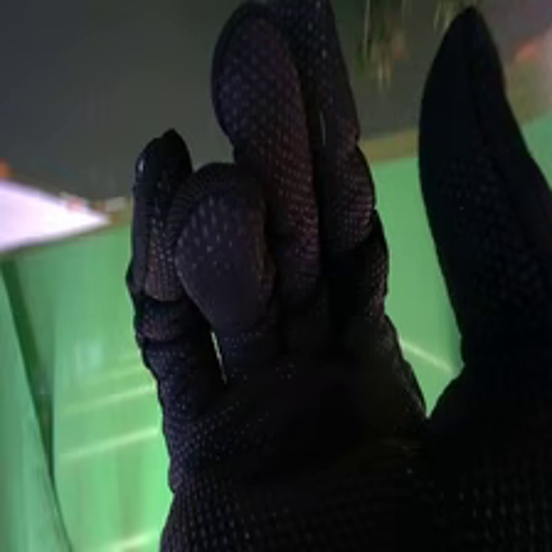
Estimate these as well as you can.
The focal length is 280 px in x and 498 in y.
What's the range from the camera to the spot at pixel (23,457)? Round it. About 83 cm.
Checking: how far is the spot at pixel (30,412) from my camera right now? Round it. Around 83 cm.
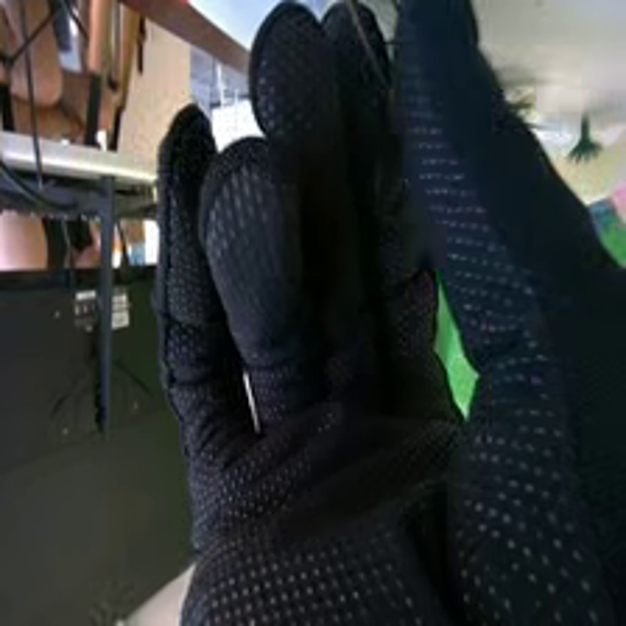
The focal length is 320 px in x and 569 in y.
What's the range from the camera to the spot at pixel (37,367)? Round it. About 48 cm.
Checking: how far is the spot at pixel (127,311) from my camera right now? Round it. Around 56 cm.
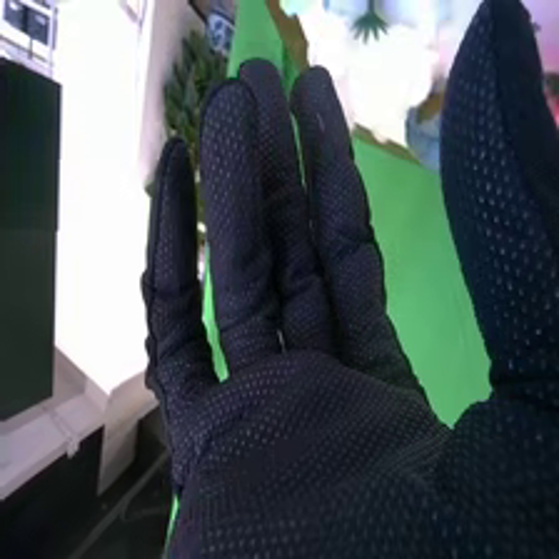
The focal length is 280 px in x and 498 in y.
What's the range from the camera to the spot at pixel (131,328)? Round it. About 333 cm.
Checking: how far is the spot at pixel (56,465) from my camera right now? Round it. Around 280 cm.
